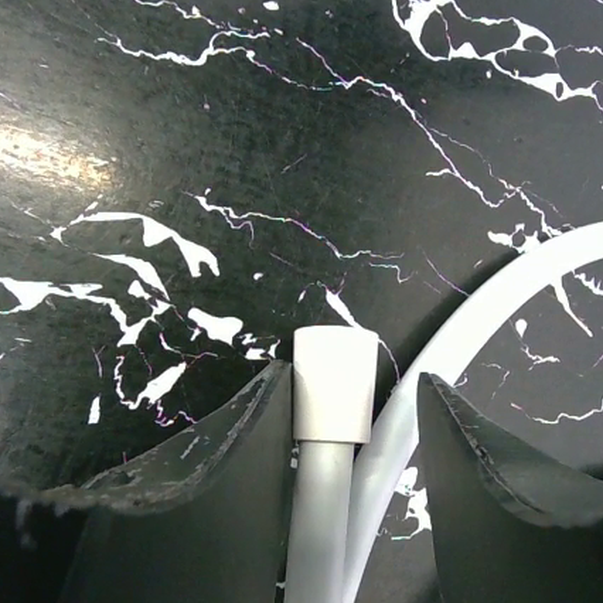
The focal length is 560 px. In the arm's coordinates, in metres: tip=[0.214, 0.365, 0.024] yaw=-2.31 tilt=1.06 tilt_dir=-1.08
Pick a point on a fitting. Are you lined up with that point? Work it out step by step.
Fitting: at (331, 381)
Spot straight below the gripper: (347, 381)
Gap right in the picture ≈ -0.006 m
Gap up in the picture ≈ 0.001 m
Picture right, in the arm's axes = (cos(yaw), sin(yaw)) = (cos(-2.31), sin(-2.31)) = (-0.674, -0.739)
Picture up, in the arm's axes = (-sin(yaw), cos(yaw)) = (0.739, -0.674)
Move = gap right × picture right + gap up × picture up = -0.006 × (-0.674, -0.739) + 0.001 × (0.739, -0.674) = (0.005, 0.004) m
Target = tip + move = (0.214, 0.365) + (0.005, 0.004) = (0.219, 0.369) m
Distance to move = √(0.005² + 0.004²) = 0.006 m
Lined up (within 0.02 m)? 0.006 < 0.02, so yes
